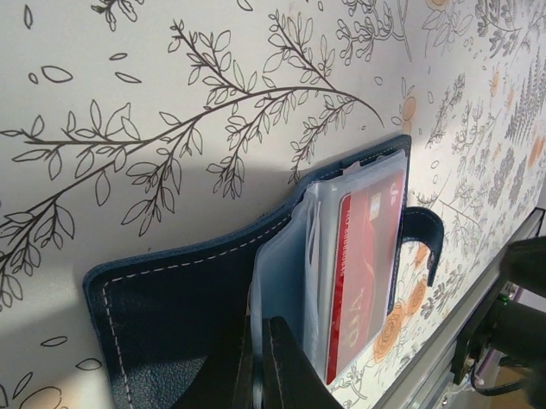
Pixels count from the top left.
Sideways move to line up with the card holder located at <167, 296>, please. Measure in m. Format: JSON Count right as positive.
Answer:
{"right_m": -0.023}
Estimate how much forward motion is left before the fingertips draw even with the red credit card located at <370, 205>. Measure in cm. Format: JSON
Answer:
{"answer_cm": 5.9}
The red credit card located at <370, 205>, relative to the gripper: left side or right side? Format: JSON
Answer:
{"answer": "right"}
